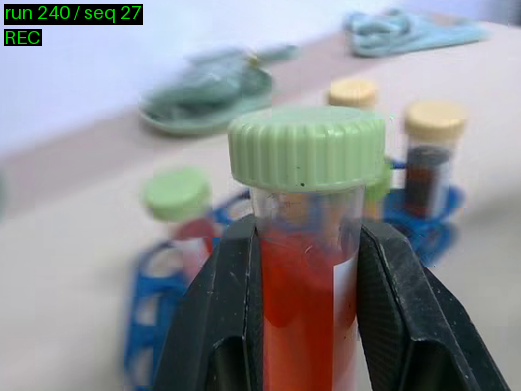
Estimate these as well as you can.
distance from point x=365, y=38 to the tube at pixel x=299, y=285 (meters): 0.635
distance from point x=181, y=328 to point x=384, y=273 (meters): 0.039
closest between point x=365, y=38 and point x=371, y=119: point x=371, y=119
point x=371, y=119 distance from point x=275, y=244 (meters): 0.033
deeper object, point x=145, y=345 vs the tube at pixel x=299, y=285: point x=145, y=345
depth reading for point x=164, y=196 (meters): 0.188
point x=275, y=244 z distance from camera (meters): 0.079
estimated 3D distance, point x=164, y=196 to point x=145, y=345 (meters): 0.089
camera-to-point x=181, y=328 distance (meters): 0.061
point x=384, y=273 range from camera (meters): 0.070
